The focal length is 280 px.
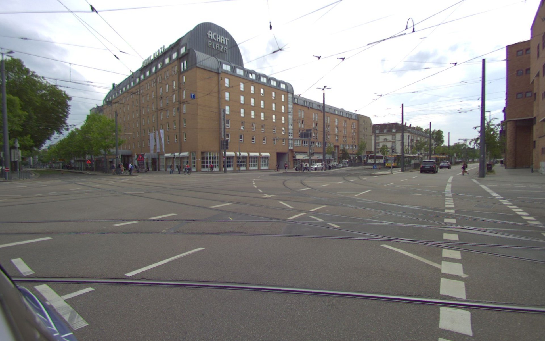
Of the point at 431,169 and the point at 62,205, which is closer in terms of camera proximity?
the point at 62,205

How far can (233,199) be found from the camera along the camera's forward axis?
44.9 ft

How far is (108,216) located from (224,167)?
49.3m

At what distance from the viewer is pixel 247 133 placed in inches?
2497

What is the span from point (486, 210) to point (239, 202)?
8.74 metres

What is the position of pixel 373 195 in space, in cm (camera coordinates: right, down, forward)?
(522, 124, 1406)

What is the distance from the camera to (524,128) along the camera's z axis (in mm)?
52012

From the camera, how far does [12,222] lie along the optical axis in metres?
8.49

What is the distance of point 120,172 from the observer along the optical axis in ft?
141

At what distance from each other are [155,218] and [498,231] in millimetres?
8989

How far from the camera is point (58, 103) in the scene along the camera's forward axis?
56.0 meters

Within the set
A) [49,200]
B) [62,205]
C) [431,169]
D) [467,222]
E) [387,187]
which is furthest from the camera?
[431,169]

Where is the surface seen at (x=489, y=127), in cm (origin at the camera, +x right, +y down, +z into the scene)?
(2783, -510, 3558)

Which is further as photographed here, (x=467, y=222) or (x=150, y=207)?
(x=150, y=207)

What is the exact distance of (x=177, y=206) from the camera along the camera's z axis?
11.5 meters

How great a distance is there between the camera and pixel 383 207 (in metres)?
10.00

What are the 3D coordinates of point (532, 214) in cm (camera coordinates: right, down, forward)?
(766, 127, 822)

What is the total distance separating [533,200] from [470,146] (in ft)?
97.6

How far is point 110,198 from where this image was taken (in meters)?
14.9

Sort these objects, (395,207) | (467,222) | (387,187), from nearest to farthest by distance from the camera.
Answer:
1. (467,222)
2. (395,207)
3. (387,187)

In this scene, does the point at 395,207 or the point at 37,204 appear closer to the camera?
the point at 395,207

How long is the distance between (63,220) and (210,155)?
156 feet

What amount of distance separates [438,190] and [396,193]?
11.2 feet
